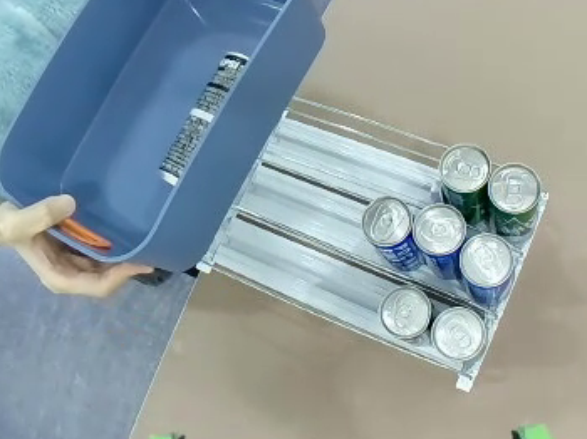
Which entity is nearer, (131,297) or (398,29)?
(398,29)

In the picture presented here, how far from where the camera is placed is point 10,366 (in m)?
1.944

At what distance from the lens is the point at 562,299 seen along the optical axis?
63.8cm

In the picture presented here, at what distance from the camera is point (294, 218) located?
76.3cm

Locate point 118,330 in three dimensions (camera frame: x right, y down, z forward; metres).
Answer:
(-0.559, 0.345, 1.842)

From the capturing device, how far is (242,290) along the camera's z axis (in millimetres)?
763

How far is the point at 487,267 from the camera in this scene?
1.756 ft

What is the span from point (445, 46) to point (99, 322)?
148.9cm

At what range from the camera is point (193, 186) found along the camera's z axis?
1.638ft

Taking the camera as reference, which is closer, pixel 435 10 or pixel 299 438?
pixel 299 438

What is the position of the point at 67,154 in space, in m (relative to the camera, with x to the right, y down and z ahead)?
(-0.239, -0.070, 0.609)

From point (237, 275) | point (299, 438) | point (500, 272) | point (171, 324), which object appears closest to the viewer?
point (500, 272)

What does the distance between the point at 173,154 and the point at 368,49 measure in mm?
354

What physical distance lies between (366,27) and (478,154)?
331 millimetres

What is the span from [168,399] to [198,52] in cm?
43.6

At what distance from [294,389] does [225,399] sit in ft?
0.302

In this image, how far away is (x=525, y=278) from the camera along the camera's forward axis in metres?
0.658

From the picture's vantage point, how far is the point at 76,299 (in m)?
1.930

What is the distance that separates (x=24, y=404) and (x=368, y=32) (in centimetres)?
173.4

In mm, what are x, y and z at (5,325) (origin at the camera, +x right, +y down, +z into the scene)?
(-1045, 367, 1997)

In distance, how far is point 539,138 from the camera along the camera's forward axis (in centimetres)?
69.6

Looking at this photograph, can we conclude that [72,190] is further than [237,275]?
No

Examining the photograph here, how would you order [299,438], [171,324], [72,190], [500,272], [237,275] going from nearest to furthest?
1. [500,272]
2. [72,190]
3. [299,438]
4. [237,275]
5. [171,324]
